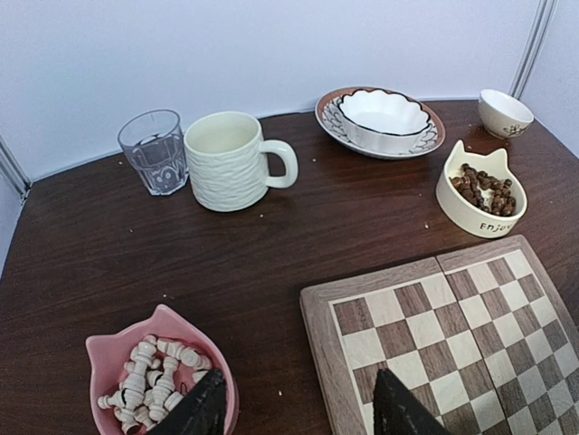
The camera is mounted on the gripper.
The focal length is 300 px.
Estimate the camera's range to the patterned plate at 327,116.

about 44.8 centimetres

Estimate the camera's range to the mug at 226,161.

about 30.7 centimetres

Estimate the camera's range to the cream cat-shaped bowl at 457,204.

about 33.8 centimetres

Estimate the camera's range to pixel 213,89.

about 45.6 centimetres

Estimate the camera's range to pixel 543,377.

about 20.2 centimetres

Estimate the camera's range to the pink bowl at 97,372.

about 19.8 centimetres

